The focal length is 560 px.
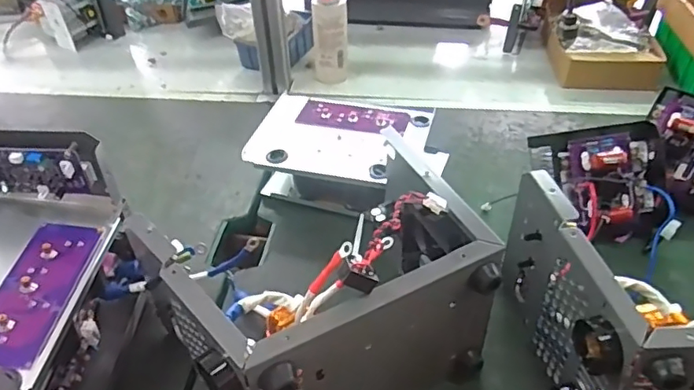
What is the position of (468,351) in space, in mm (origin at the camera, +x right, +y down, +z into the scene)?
(104, 134, 477)

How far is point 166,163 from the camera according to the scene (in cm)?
75.2

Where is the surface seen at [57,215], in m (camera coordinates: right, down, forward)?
(-0.259, 0.019, 0.498)

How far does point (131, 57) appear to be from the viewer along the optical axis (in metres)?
1.030

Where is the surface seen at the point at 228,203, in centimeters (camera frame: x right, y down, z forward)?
(-14.4, 1.0, 68.0)

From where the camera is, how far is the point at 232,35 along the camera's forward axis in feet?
2.905

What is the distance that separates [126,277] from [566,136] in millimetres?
482

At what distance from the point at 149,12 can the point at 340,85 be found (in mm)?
448

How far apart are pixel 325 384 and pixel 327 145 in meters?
0.322

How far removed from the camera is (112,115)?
86.1cm

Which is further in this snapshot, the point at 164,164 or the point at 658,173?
the point at 164,164

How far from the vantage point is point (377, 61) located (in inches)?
37.57

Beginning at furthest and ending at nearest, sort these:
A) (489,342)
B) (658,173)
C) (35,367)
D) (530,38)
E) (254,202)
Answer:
(530,38)
(254,202)
(658,173)
(489,342)
(35,367)

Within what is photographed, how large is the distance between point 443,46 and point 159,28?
0.560 metres

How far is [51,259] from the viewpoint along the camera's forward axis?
1.476ft

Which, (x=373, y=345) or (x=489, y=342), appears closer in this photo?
(x=373, y=345)

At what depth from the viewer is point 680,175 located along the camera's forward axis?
0.632 metres

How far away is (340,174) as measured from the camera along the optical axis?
2.016ft

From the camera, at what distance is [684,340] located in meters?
0.345

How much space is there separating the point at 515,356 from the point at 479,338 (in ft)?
0.181

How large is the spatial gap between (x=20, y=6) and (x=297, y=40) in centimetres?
64.0

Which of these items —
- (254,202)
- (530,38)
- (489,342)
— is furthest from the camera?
(530,38)

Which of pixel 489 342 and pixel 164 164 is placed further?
pixel 164 164
